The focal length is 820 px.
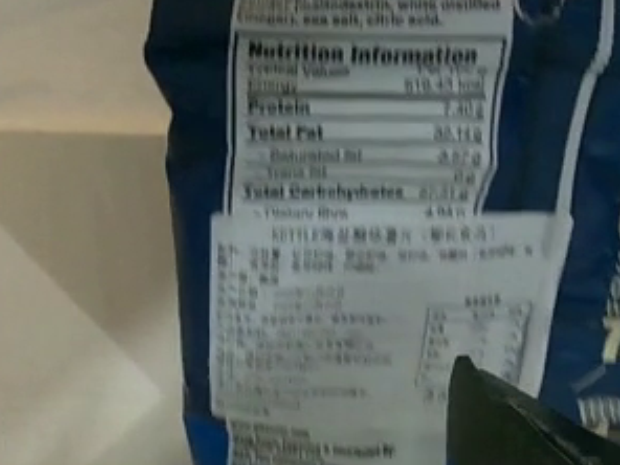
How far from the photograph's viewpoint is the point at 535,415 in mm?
115

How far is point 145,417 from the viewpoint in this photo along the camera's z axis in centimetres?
28.6

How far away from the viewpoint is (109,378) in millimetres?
294

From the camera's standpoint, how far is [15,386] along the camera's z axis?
0.287 meters

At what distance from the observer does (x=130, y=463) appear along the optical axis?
0.274m

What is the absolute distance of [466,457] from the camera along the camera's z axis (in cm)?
13.7

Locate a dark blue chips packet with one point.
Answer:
(489,313)

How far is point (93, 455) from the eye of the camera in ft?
0.901

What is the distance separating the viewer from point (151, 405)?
289 millimetres
